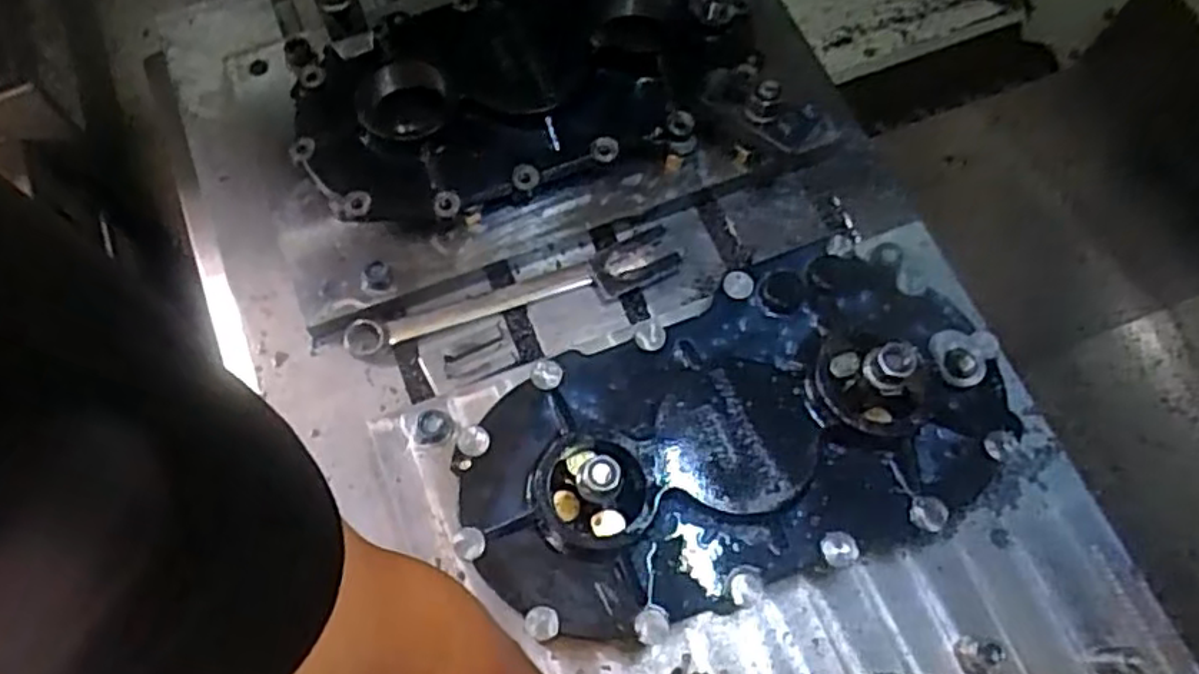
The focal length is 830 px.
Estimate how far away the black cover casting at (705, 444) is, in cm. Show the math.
Edge pixels: (471, 564), (1003, 373)
Real size ≈ 39.8 cm
Apparent size = √((1003 − 471)² + (564 − 373)²) = 565 px
Distance = focal length × real size ÷ apparent size = 830 × 39.8 ÷ 565 = 58.5 cm
